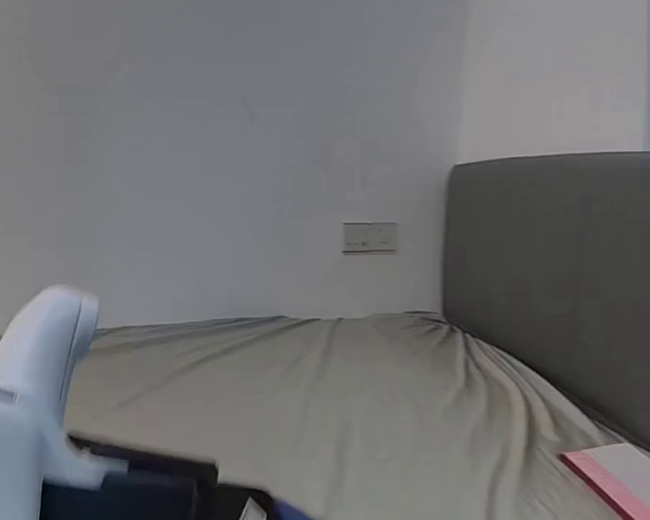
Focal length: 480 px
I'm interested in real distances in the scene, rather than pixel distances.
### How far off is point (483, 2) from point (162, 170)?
~1.11 m

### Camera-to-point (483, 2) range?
1.35 m or so.

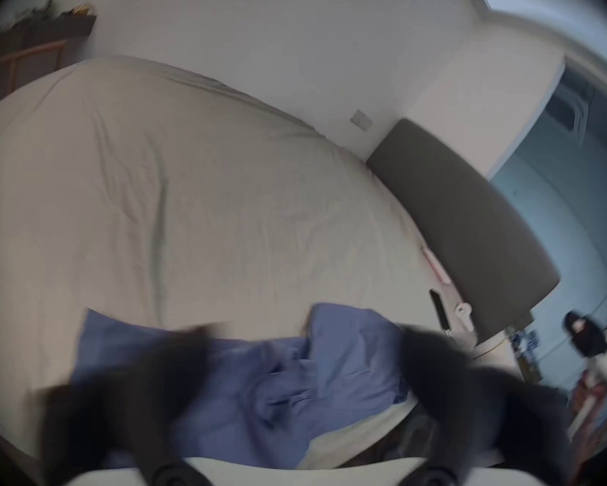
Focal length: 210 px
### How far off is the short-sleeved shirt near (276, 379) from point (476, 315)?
~1.04 m

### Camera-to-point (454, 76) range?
0.93 m or so.

